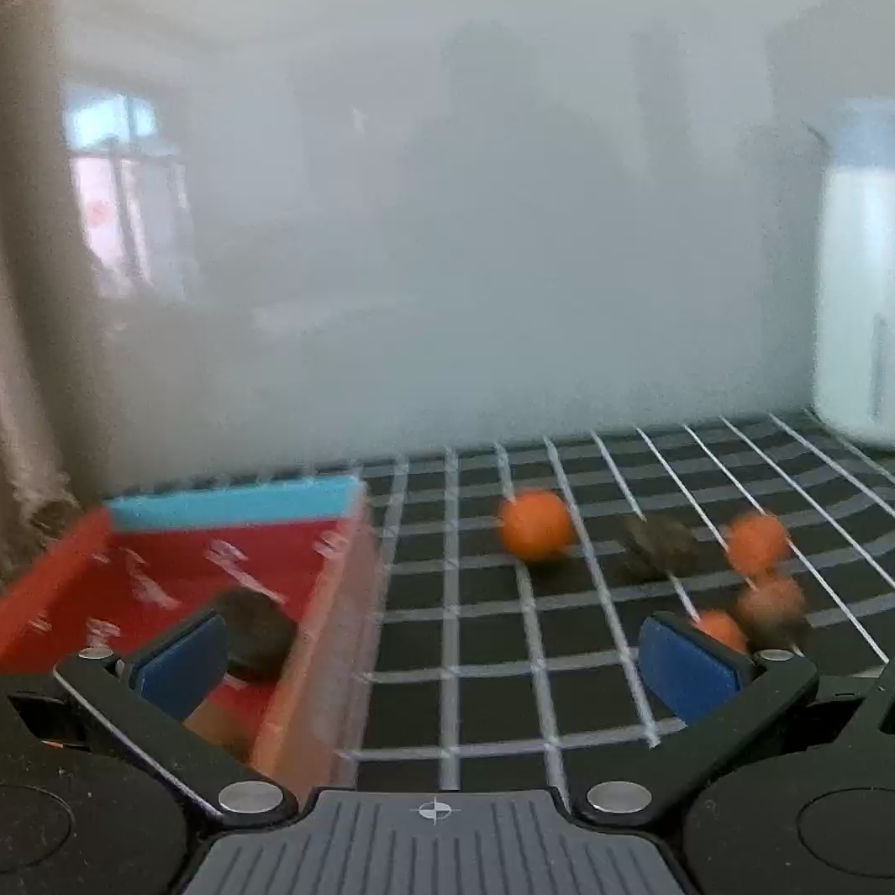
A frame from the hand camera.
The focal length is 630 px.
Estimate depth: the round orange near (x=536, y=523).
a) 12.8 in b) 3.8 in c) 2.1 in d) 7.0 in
a
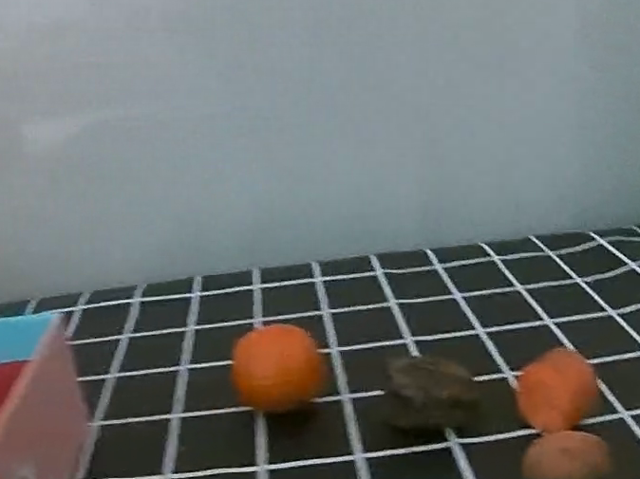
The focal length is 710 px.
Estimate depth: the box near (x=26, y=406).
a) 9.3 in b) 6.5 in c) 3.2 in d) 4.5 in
a
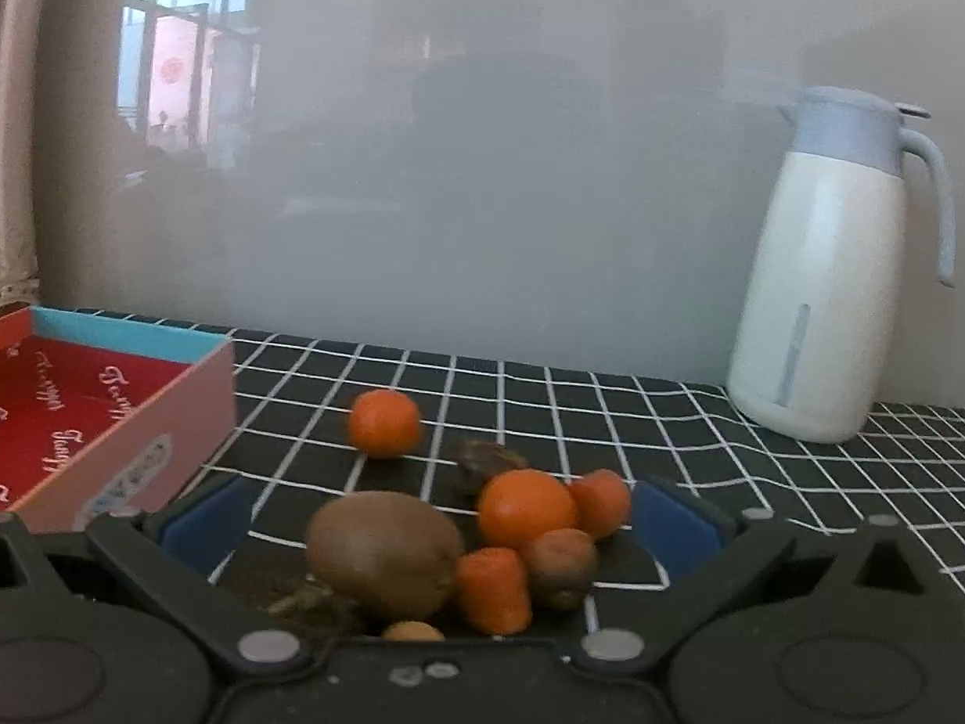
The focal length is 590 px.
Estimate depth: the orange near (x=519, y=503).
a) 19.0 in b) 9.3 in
b
